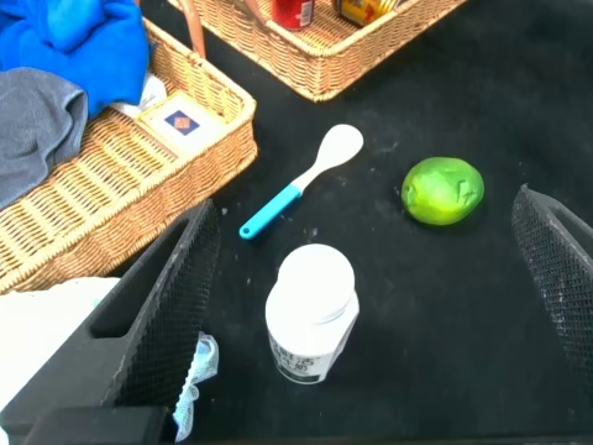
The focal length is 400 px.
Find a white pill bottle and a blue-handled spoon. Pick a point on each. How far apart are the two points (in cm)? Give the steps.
White pill bottle: pixel (310, 308), depth ≈ 20.3 cm
Blue-handled spoon: pixel (304, 179), depth ≈ 41.3 cm
Offset across the image ≈ 8.9 cm
Depth offset = 41.3 − 20.3 = 21.0 cm
Straight-line distance = √(offset across the image² + depth offset²) = √(8.9² + 21.0²) = 22.8 cm
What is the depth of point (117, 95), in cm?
37.8
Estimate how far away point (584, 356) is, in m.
0.088
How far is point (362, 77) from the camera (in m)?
0.514
